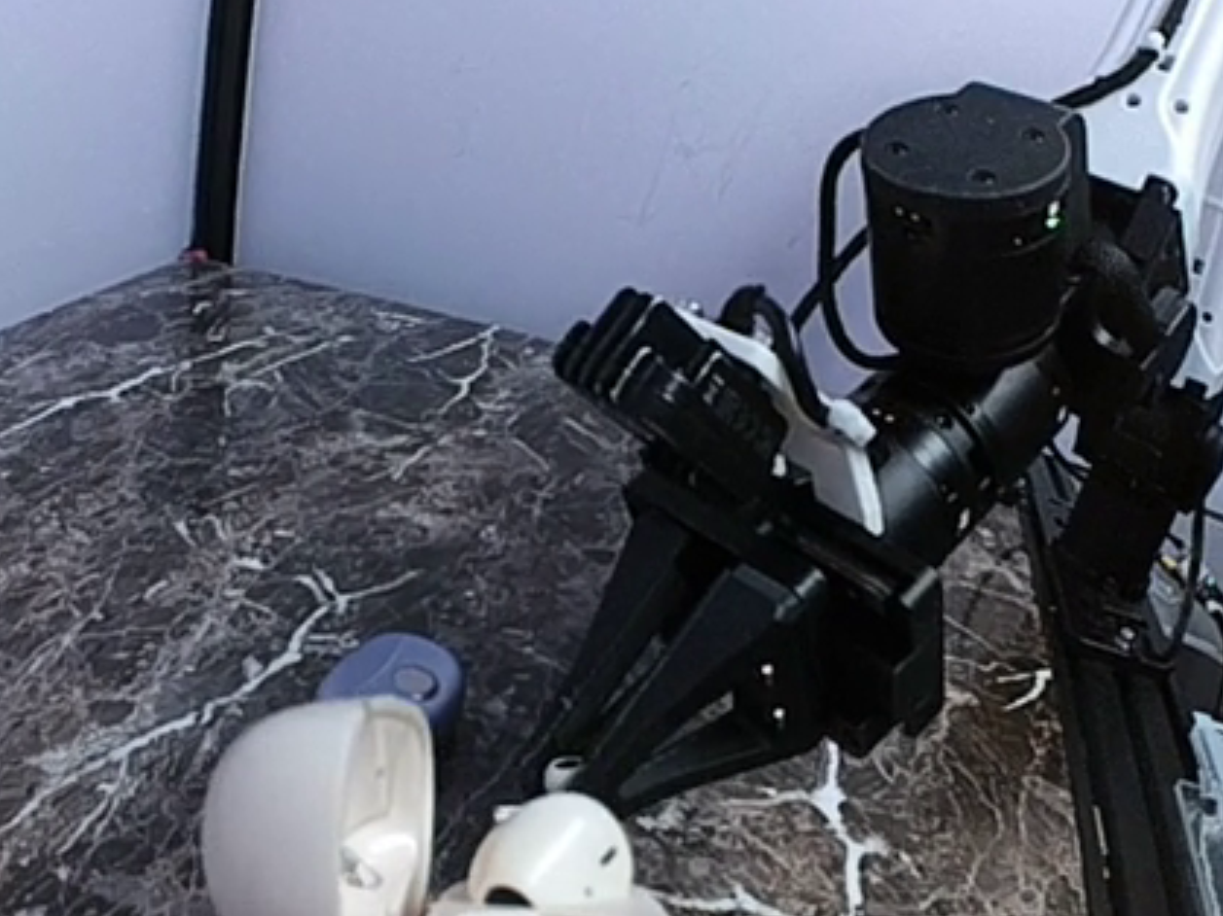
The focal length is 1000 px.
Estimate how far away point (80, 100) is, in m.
0.674
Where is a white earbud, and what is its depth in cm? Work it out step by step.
Position in the image: (556, 850)
Opposite edges: (477, 850), (629, 850)
Size in pixels = 629 - 477 = 152 px
Physical size ≈ 1.4 cm
Depth = focal length · physical size / size in pixels = 1000 · 1.4 / 152 = 9.2 cm
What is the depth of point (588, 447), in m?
0.601
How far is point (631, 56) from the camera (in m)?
0.709
